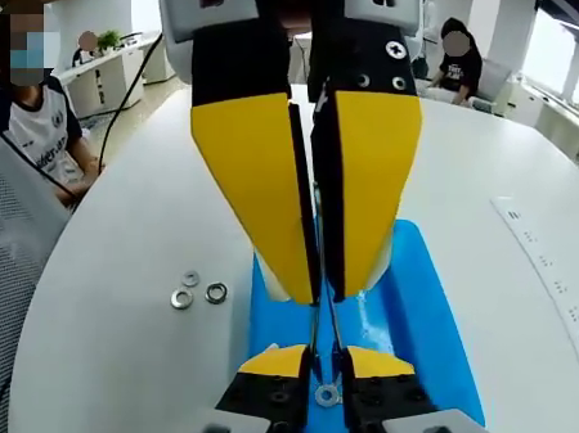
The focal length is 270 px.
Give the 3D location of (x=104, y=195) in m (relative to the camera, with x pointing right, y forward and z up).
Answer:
(-0.249, 0.303, 0.029)

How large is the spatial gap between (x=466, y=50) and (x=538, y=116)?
130.0 centimetres

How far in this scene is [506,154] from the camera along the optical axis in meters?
0.43

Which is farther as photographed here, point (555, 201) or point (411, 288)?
point (555, 201)

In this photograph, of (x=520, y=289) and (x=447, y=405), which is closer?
(x=447, y=405)

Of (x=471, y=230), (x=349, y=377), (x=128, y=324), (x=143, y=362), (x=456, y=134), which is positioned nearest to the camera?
(x=349, y=377)

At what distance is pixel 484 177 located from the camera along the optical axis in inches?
13.83

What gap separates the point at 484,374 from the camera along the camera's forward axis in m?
0.15

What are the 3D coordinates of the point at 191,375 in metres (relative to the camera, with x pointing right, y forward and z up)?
(-0.073, 0.158, -0.109)

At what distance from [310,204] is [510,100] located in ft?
12.16

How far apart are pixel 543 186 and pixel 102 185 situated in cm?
75.2

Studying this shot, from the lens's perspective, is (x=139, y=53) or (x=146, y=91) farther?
(x=146, y=91)

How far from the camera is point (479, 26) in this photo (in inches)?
97.04

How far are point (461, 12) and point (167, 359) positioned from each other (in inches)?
187.20

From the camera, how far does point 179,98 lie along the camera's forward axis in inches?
22.61

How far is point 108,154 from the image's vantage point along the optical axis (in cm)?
189.4

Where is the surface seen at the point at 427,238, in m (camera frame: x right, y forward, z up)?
(0.143, 0.256, -0.022)

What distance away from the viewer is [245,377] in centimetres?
7.8

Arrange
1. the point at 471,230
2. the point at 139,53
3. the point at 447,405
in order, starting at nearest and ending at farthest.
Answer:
the point at 447,405 → the point at 471,230 → the point at 139,53

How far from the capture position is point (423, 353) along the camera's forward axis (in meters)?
0.15

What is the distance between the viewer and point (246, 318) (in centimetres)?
19.5

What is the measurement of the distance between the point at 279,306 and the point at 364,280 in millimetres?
148

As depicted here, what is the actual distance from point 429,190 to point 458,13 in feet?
14.52
